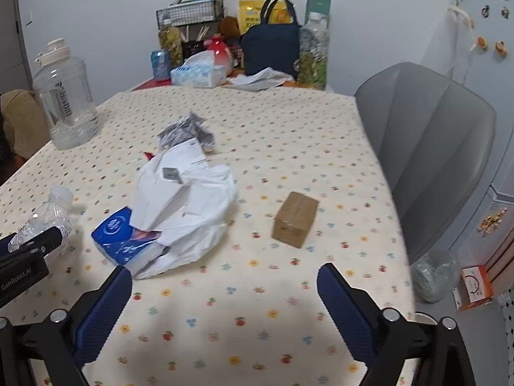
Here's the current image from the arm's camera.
What would you say the width of the cardboard box is? Answer in a sentence.
=> I'd say 34 millimetres.
What's the length of the vector from the foil wad at column 185, row 130 to the white bag at column 192, row 204? Answer in a sentence.
=> It's about 142 millimetres.
Which is the more distant of the cardboard box and the foil wad? Answer in a sentence.
=> The foil wad is the farther one.
Not the pixel distance, the real one: how far is the blue tissue pack at column 122, row 239 from the cardboard box at column 296, row 219? Answer in a sentence.
=> I'd say 154 millimetres.
